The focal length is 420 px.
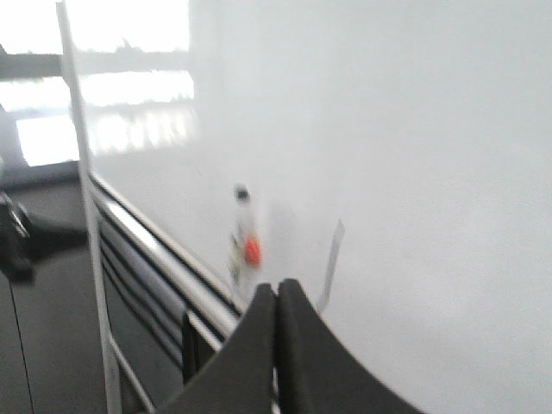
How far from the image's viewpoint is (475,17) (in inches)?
9.46

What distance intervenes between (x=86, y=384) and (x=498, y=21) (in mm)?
1240

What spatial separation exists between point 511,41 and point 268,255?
294 mm

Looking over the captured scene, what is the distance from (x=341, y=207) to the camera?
35.0 centimetres

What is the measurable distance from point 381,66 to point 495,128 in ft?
0.292

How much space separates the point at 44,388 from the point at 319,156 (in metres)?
1.070

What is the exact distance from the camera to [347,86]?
0.321 meters

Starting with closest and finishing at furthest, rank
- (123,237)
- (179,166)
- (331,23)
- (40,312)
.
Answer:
(331,23)
(179,166)
(123,237)
(40,312)

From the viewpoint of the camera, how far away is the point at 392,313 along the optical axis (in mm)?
327

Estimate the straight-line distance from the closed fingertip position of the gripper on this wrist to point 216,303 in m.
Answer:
0.479

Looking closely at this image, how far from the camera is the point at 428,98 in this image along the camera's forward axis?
0.273 m

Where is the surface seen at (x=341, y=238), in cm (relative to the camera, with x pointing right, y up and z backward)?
(5.2, -3.4, -35.6)

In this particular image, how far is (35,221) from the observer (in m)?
0.462

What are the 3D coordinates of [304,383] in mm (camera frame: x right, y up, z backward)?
(4, -30, -68)

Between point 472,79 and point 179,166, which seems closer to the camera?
point 472,79

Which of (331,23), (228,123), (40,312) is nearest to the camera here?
(331,23)

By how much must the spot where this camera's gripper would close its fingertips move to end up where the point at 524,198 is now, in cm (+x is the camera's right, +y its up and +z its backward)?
(13.7, 3.1, -12.3)

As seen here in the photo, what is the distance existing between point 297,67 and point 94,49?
1.723ft

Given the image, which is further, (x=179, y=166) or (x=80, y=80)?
(x=80, y=80)

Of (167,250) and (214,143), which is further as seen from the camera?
(167,250)

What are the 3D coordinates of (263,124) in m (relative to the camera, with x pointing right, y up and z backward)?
(-0.016, 0.071, -0.411)

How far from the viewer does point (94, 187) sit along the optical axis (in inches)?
36.19

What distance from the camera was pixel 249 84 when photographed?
41.6 centimetres

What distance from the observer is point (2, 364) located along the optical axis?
38.92 inches

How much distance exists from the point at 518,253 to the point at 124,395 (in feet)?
3.940

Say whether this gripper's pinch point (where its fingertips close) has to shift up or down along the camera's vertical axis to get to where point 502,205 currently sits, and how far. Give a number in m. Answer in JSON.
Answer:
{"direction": "up", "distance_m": 0.027}

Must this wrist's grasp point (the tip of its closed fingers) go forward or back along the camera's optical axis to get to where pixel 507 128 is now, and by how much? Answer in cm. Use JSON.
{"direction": "forward", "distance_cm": 12.3}
